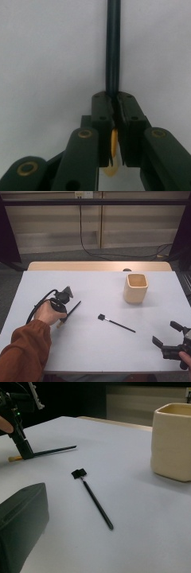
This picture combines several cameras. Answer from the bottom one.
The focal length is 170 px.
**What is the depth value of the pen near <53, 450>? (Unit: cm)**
roughly 43.0 centimetres

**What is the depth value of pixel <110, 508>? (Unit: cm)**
roughly 25.0 centimetres

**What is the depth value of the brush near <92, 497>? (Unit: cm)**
roughly 27.2 centimetres

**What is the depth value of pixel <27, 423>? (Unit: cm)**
roughly 100.2 centimetres

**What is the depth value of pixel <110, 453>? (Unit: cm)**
roughly 40.2 centimetres

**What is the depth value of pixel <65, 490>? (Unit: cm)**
roughly 30.0 centimetres

